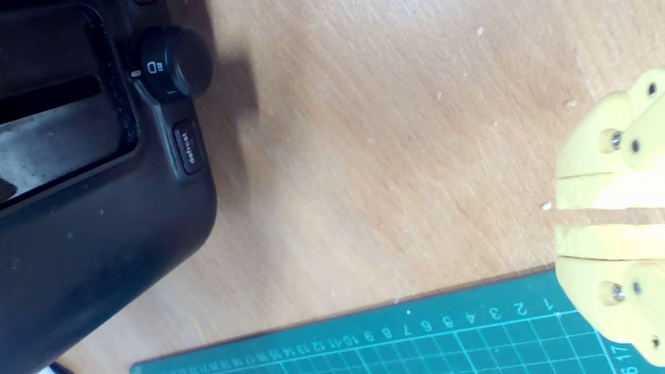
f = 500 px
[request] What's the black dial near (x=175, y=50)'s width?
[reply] 3.8 centimetres
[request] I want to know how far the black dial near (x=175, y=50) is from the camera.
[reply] 24.6 centimetres
